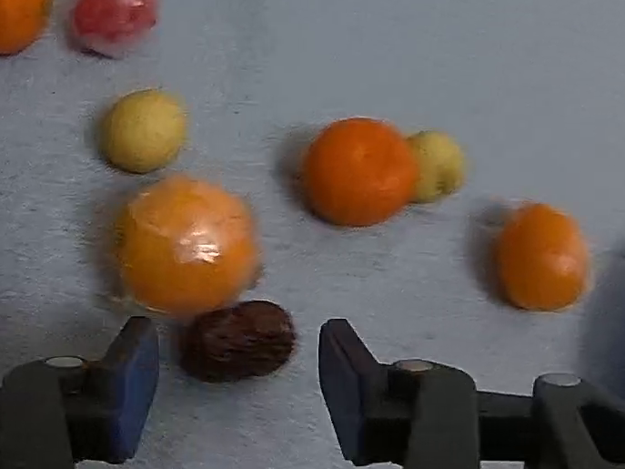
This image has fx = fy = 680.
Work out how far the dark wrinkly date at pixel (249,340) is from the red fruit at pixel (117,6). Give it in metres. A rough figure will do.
It's about 0.12 metres.
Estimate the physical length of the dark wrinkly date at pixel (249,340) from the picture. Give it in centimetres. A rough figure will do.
Best guess, 3 centimetres.
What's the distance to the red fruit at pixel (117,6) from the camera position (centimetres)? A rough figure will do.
About 22 centimetres.
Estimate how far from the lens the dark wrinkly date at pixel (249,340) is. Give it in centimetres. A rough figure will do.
The camera is 18 centimetres from the dark wrinkly date at pixel (249,340).
